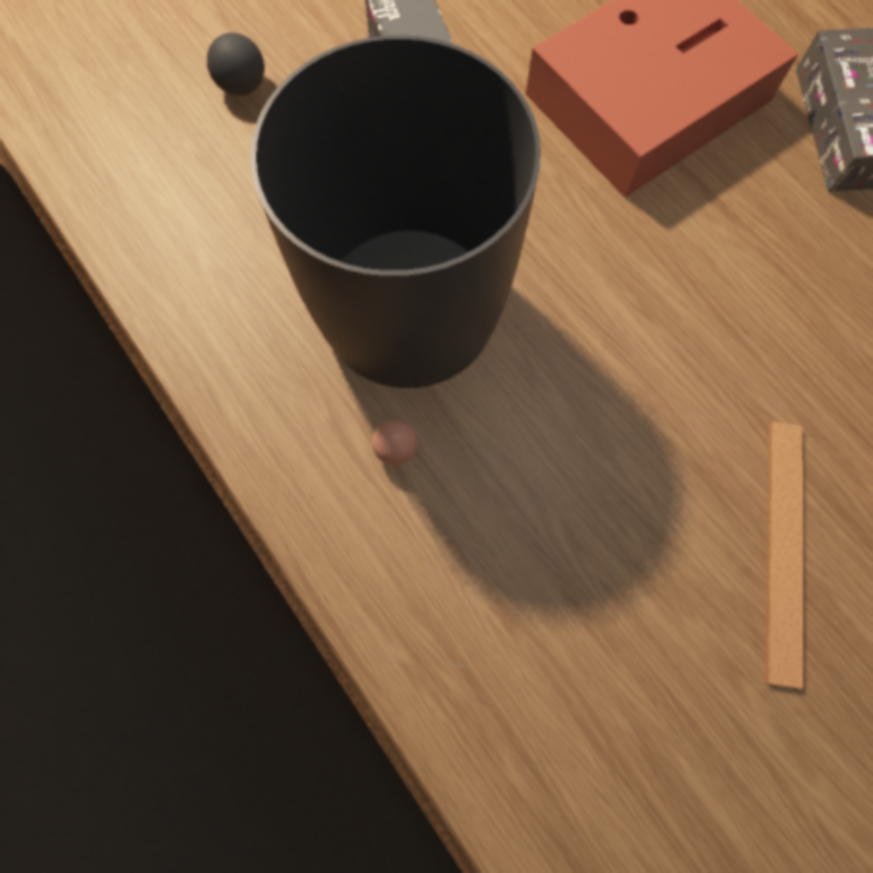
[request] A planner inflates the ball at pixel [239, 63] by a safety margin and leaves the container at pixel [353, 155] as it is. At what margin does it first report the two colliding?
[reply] about 0.138 meters
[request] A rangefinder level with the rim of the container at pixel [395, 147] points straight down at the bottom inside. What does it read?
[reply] about 0.147 meters
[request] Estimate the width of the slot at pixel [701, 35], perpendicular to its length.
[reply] about 0.008 meters
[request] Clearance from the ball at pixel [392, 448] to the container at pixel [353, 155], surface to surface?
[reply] about 0.024 meters
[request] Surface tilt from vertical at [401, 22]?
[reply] about 90°
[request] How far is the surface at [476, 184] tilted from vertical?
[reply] about 3°
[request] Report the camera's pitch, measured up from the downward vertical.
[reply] about 18°
